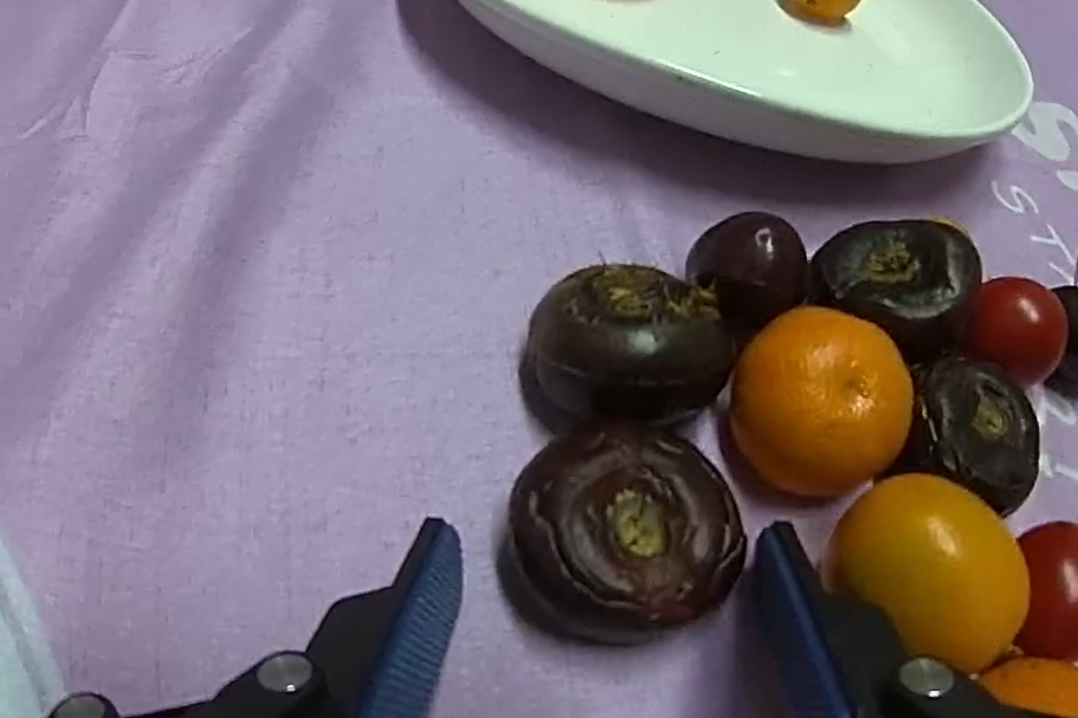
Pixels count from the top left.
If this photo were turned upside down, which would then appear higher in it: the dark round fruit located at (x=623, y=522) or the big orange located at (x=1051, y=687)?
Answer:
the big orange
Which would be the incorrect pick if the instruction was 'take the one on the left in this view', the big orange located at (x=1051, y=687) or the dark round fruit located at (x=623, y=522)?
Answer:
the big orange
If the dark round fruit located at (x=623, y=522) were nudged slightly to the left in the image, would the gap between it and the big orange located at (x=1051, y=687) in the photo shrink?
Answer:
no
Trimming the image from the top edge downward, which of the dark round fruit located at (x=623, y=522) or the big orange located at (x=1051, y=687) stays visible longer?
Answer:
the big orange
